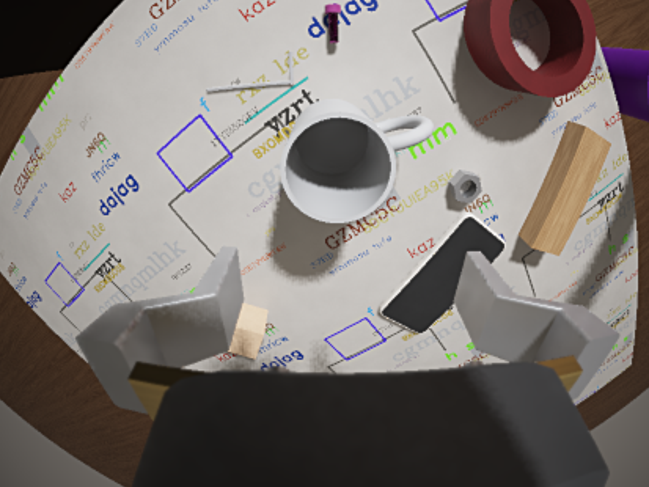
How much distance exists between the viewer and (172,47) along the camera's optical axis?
0.743 feet

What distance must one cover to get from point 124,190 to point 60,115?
10.6 centimetres

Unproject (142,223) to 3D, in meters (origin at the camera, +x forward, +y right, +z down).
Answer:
(0.302, -0.180, -0.017)

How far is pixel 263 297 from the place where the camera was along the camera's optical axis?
0.346 meters

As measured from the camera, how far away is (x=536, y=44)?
22.5 cm

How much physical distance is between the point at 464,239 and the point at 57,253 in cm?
45.3

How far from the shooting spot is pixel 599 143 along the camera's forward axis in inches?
9.46

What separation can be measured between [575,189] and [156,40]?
404mm

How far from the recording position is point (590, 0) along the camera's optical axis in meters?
0.858

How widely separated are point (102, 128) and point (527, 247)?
0.446 meters

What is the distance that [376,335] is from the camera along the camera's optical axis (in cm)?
37.6

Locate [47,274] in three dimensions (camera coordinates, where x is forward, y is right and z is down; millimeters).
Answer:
(332, -351, 45)

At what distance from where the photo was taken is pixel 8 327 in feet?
5.551

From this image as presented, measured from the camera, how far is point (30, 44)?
423 mm
